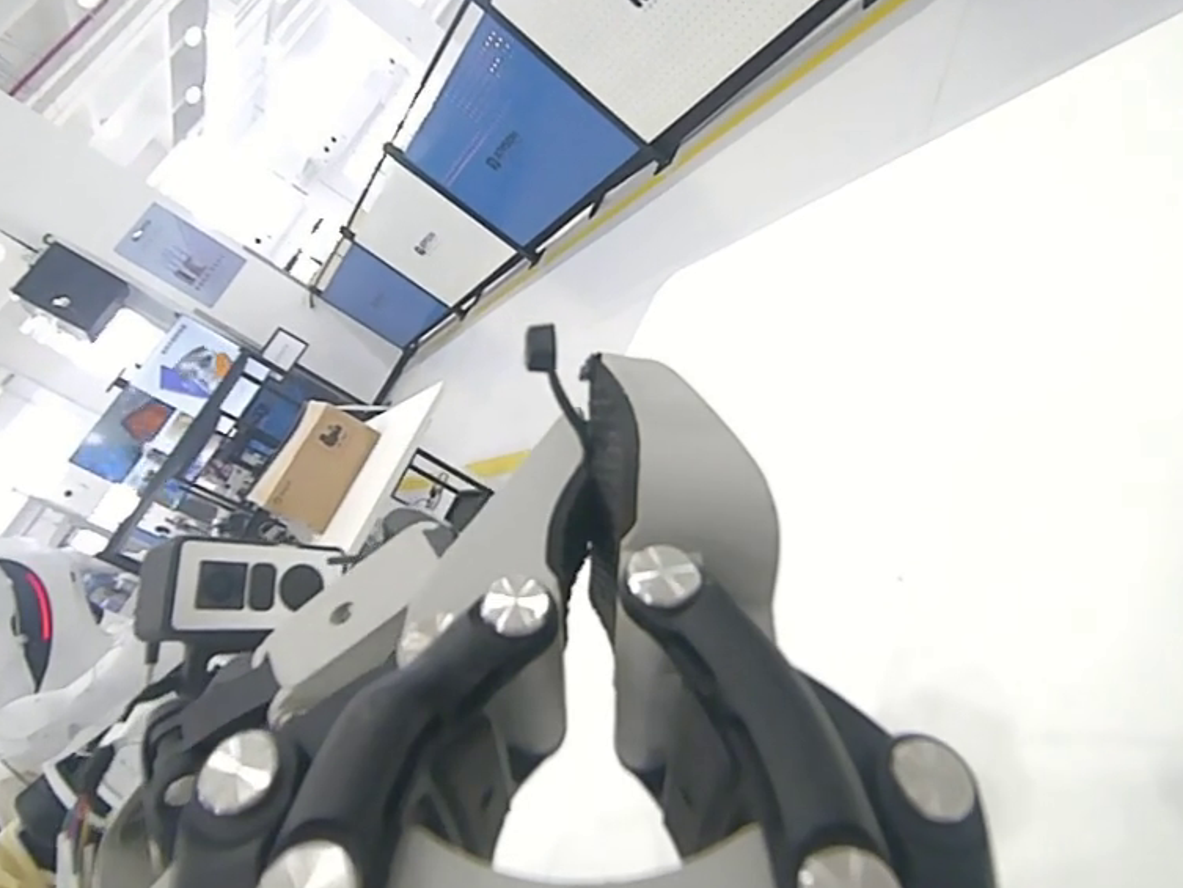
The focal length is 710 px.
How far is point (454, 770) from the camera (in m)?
0.079
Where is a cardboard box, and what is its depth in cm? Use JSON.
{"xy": [324, 455], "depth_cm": 177.4}
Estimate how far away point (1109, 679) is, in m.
0.223
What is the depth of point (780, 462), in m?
0.411
